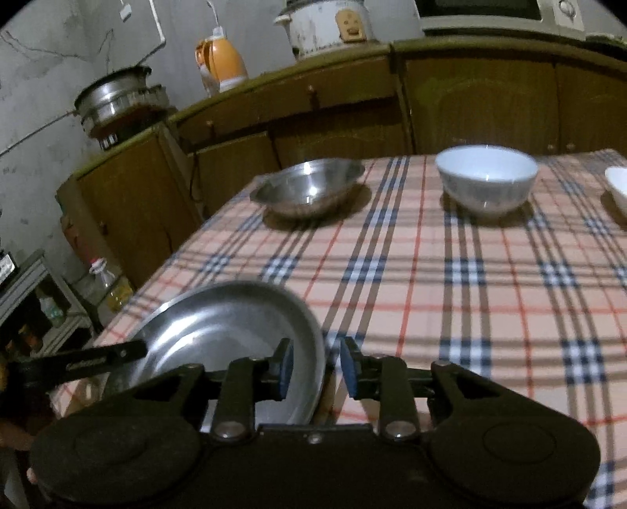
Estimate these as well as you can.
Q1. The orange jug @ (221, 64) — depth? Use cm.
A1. The z-distance from the camera to the orange jug @ (221, 64) is 72.1 centimeters.

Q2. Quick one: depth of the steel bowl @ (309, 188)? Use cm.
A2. Measured from the camera, the steel bowl @ (309, 188) is 43.1 centimeters away.

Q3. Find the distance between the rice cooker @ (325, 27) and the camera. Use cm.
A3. The rice cooker @ (325, 27) lies at roughly 58.4 centimeters from the camera.

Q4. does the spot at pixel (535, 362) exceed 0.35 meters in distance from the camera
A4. No.

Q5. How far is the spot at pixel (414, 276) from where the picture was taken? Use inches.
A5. The spot at pixel (414, 276) appears at a camera distance of 10.0 inches.

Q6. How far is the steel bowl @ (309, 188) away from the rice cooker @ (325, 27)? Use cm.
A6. From the steel bowl @ (309, 188) to the rice cooker @ (325, 27) it is 56.4 centimeters.

